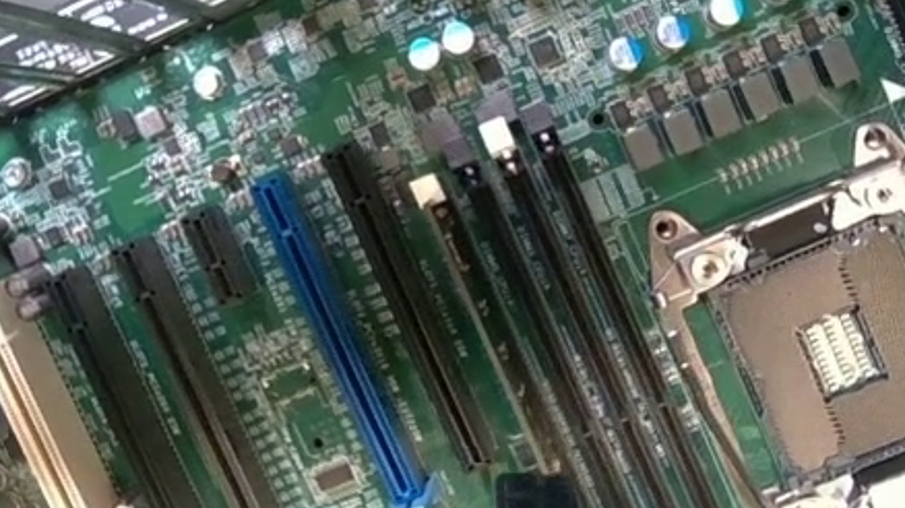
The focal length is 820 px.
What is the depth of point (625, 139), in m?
0.20
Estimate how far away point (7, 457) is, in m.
0.22
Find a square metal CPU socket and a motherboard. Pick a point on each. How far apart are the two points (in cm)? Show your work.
Square metal CPU socket: at (839, 347), depth ≈ 20.9 cm
Motherboard: at (550, 191), depth ≈ 21.0 cm
Difference across the image ≈ 8.5 cm
Depth difference = 21.0 − 20.9 = 0.1 cm
Total distance = √(difference across the image² + depth difference²) = √(8.5² + 0.1²) = 8.5 cm
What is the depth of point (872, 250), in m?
0.20
